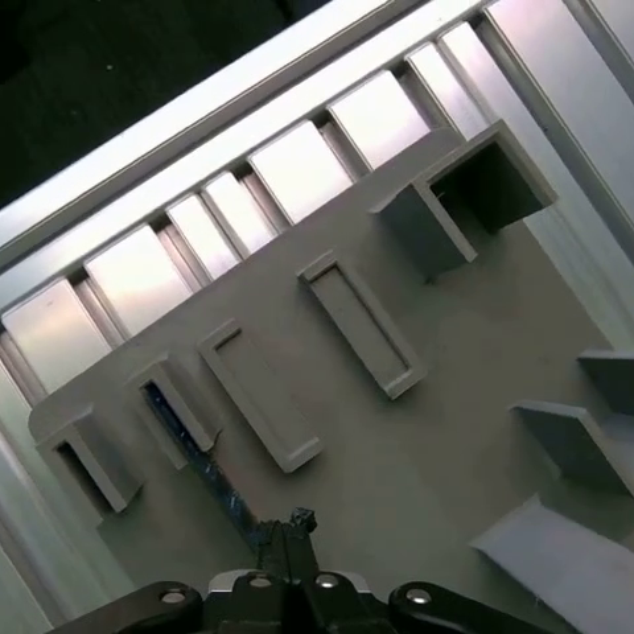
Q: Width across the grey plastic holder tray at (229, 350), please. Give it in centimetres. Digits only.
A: 1.8
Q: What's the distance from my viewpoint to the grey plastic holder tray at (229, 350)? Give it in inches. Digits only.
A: 7.7
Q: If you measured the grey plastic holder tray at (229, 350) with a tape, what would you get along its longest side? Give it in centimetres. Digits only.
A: 5.8
